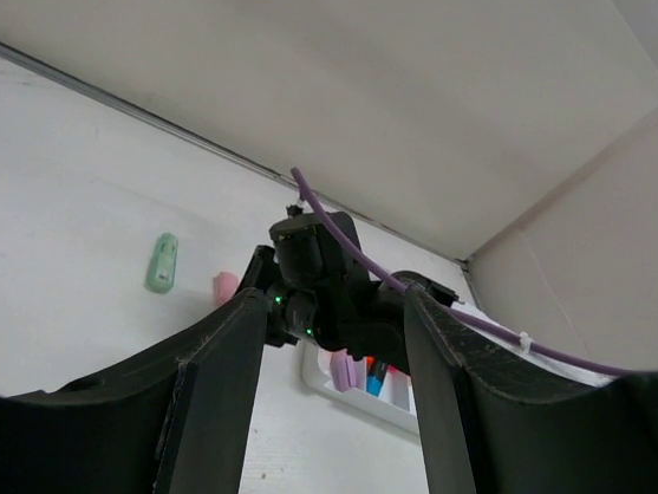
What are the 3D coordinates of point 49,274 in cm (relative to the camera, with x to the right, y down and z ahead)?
(-28.1, 2.8, 47.5)

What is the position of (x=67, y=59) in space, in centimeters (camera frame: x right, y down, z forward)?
(-36.2, -26.0, 65.3)

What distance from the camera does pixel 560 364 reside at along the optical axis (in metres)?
0.364

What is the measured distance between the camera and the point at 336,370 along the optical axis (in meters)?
0.624

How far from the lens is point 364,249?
88.6 centimetres

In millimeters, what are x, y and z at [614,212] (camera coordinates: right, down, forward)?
(575, -70, 895)

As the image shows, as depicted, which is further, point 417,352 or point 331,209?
point 331,209

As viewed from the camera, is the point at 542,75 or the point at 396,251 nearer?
the point at 542,75

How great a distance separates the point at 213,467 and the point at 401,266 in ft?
2.794

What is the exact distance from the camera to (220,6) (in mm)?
627

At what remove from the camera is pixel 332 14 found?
2.145 feet

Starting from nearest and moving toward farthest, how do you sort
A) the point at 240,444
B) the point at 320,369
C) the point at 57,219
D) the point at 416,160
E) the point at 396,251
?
the point at 240,444
the point at 57,219
the point at 320,369
the point at 416,160
the point at 396,251

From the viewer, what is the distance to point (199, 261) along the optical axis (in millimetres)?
605

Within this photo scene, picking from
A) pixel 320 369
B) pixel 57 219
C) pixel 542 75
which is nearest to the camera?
pixel 57 219

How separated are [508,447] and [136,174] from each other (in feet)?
2.141

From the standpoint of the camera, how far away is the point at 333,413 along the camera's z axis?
59.5cm

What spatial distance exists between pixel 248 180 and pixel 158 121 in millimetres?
163

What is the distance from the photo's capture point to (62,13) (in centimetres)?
60.8

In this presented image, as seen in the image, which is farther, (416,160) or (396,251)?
(396,251)

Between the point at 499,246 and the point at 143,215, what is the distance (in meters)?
0.831

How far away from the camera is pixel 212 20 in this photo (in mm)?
639

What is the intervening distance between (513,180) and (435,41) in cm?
38.5

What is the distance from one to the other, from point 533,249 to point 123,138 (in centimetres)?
85.5
